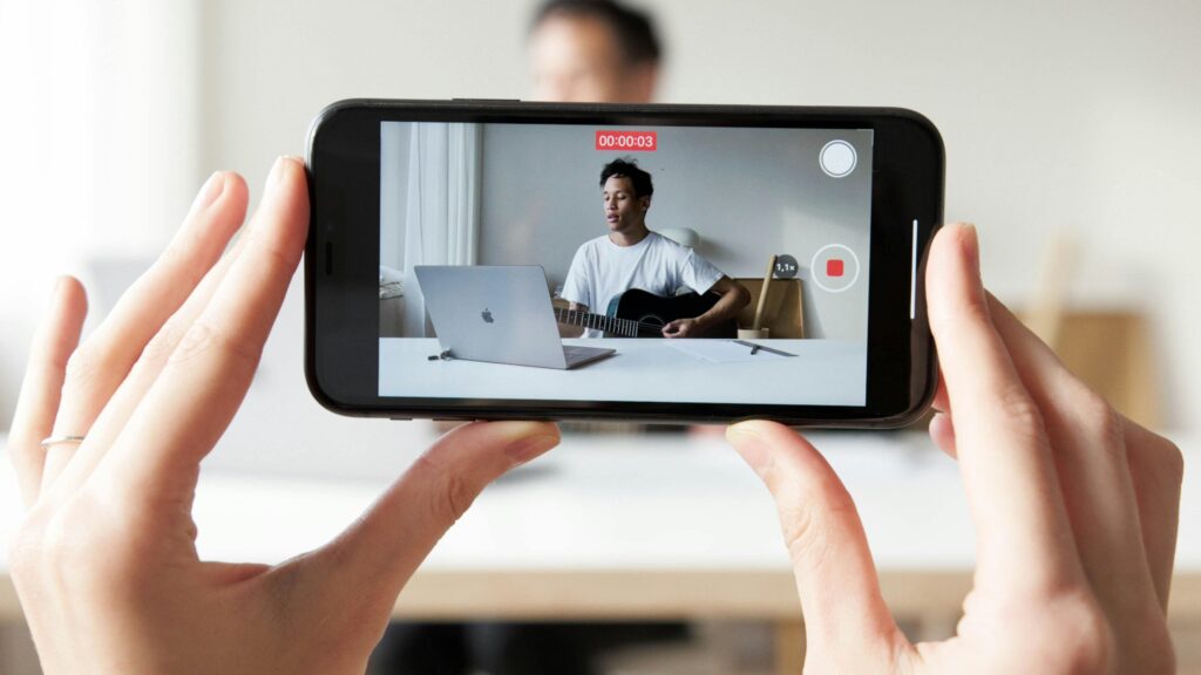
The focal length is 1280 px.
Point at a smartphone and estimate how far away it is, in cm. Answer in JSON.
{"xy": [621, 263], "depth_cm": 30.7}
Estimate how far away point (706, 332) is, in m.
0.309
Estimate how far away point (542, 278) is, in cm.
30.7
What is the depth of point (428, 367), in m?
0.309
